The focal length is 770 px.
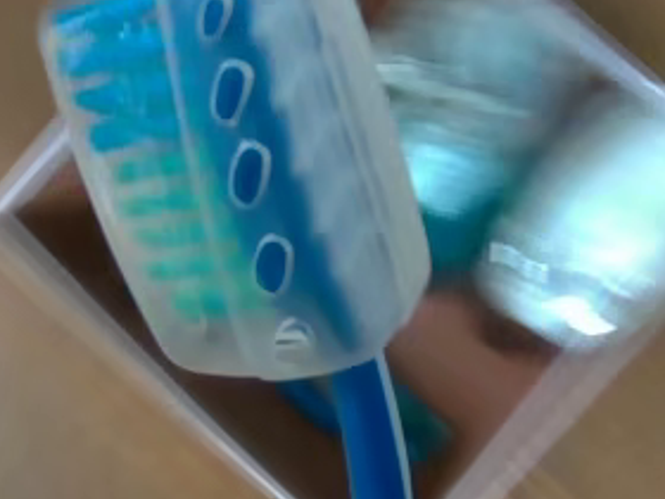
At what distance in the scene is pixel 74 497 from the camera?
353 mm

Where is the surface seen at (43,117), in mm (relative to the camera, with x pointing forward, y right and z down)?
(391, -143, -65)

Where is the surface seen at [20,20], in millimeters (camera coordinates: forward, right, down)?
(402, -158, -115)

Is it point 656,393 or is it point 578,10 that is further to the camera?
point 578,10

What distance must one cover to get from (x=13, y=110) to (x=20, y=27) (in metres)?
0.044

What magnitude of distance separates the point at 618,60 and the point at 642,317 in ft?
0.404

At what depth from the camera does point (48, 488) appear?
1.165 feet

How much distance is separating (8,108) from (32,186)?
44 mm

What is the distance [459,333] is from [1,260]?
8.82 inches

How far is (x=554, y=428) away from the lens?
1.117 feet

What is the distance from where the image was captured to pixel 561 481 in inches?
13.22

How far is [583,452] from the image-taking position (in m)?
0.338

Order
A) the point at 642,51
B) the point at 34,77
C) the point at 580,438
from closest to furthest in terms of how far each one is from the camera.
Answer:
the point at 580,438 < the point at 642,51 < the point at 34,77

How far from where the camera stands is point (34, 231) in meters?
0.378

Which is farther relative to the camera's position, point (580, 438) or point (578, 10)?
point (578, 10)

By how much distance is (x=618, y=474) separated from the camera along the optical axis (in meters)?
0.334

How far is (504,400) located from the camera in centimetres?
34.5
